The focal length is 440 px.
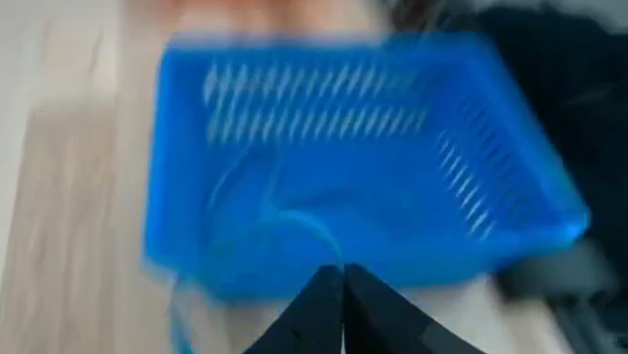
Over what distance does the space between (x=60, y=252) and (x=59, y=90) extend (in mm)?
110

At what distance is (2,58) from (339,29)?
0.720 ft

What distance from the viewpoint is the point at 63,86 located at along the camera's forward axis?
258 mm

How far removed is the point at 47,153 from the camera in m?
0.225

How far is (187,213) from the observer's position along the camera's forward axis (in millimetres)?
180

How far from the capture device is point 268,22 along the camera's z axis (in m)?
0.323

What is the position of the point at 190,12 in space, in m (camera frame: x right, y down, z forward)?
(-0.088, -0.116, 0.319)

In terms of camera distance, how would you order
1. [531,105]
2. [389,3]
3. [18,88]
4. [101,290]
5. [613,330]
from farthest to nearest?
1. [531,105]
2. [389,3]
3. [18,88]
4. [613,330]
5. [101,290]

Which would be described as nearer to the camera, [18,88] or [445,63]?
[445,63]

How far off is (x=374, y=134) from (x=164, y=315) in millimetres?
141

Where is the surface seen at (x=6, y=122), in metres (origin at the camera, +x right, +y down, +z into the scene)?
(-0.166, -0.029, 0.235)

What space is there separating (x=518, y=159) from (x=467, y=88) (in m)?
0.053

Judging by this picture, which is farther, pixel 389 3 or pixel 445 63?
pixel 389 3

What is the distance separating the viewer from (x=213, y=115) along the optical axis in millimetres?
221

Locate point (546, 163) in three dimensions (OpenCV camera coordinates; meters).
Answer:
(0.092, -0.005, 0.177)

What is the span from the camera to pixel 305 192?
0.230 meters

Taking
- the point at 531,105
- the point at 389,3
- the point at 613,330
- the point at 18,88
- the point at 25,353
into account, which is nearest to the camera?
the point at 25,353

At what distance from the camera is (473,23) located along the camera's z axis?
26.8 cm

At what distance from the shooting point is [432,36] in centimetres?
27.3

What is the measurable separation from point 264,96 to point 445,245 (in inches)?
4.59

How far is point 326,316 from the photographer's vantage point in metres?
0.075

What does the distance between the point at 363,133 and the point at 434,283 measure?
90 millimetres
